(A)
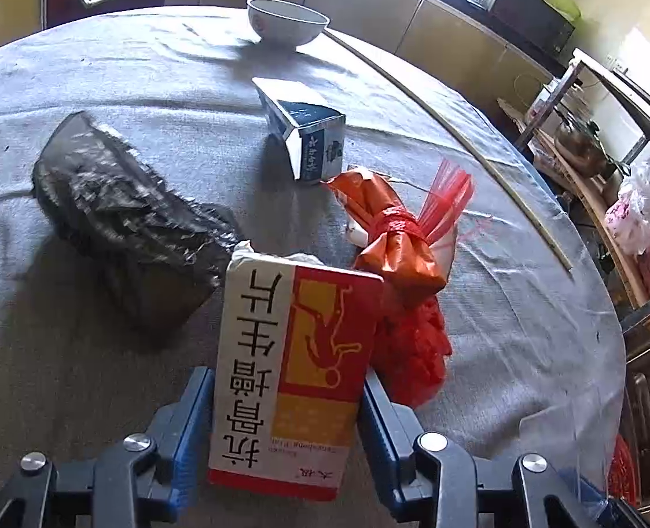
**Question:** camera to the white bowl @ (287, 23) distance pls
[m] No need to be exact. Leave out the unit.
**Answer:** 0.38

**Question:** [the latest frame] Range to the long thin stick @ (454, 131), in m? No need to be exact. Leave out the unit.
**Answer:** 0.44

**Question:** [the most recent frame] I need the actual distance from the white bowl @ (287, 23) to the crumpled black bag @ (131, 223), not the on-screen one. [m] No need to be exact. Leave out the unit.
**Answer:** 0.39

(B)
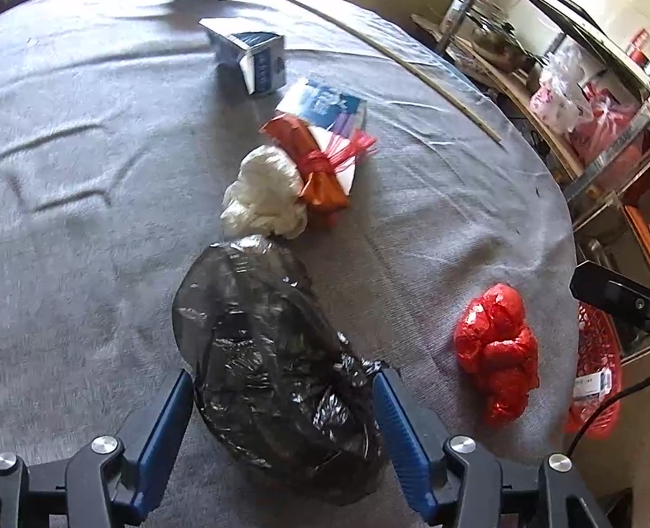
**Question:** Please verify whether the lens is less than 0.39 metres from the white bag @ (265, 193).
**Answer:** yep

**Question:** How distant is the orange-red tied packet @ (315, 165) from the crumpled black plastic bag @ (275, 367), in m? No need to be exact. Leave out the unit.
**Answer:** 0.14

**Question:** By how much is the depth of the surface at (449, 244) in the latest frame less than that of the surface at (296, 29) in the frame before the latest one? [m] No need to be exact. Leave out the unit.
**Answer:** 0.12

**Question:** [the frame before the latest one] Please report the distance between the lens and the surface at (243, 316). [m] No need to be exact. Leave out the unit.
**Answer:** 0.10

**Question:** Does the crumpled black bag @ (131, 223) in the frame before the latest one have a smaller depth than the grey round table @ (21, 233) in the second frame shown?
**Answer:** yep

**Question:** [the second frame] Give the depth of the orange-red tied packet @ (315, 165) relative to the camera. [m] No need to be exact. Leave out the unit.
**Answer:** 0.20

